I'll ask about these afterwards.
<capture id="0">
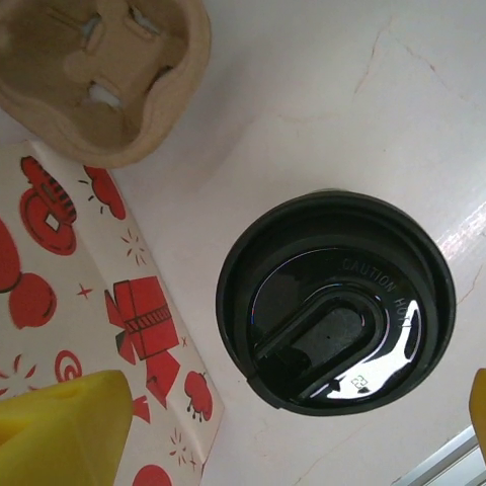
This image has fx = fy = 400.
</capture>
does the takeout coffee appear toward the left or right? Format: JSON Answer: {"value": "right"}
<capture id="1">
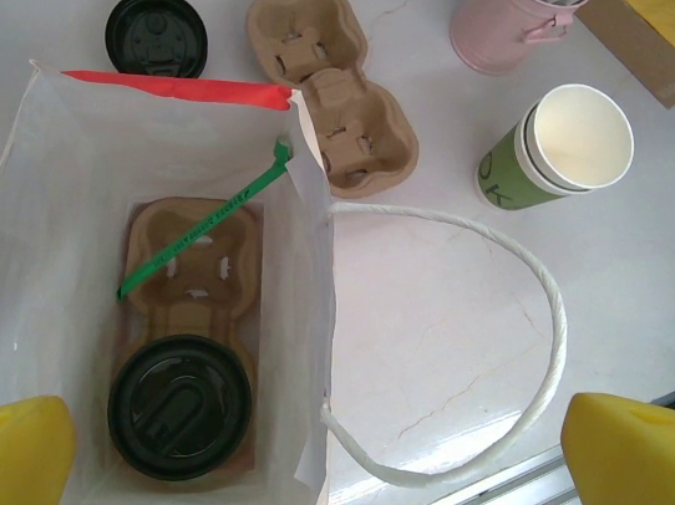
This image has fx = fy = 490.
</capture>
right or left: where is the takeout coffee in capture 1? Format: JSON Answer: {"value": "left"}
